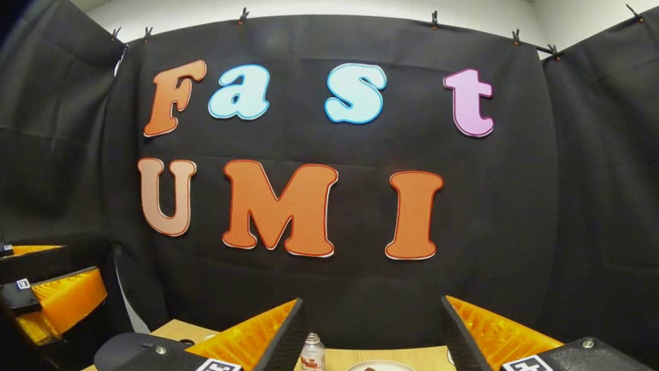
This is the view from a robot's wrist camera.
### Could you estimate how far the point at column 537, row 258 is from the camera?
Depth: 71.5 centimetres.

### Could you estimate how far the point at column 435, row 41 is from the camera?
Depth: 85.8 centimetres.

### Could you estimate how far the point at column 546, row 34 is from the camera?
Depth: 151.6 centimetres.

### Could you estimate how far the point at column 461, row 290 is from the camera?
Depth: 72.9 centimetres.

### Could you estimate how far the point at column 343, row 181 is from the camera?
Depth: 79.0 centimetres.

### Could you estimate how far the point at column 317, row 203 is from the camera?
Depth: 78.9 centimetres.

